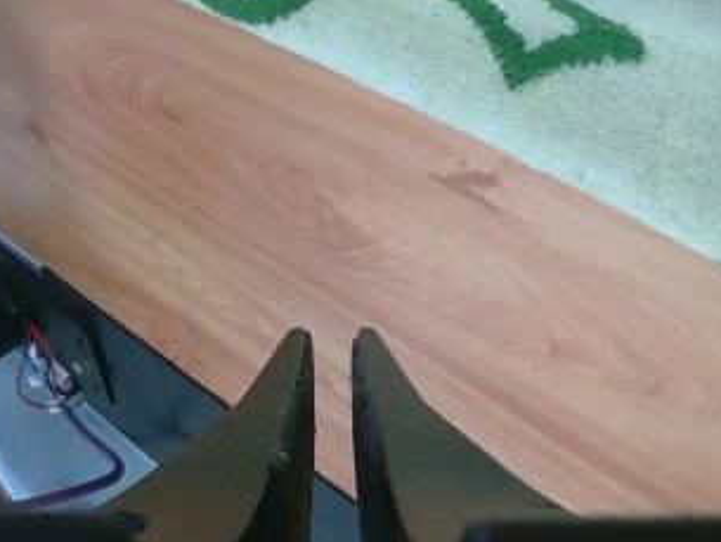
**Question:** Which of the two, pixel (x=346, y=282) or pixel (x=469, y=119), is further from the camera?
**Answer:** Pixel (x=346, y=282)

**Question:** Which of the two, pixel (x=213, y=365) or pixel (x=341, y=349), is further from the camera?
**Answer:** Pixel (x=213, y=365)

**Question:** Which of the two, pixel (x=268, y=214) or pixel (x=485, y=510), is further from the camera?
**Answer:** Pixel (x=268, y=214)

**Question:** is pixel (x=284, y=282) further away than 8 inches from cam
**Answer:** Yes

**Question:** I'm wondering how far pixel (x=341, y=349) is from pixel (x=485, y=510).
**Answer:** Approximately 10.3 inches

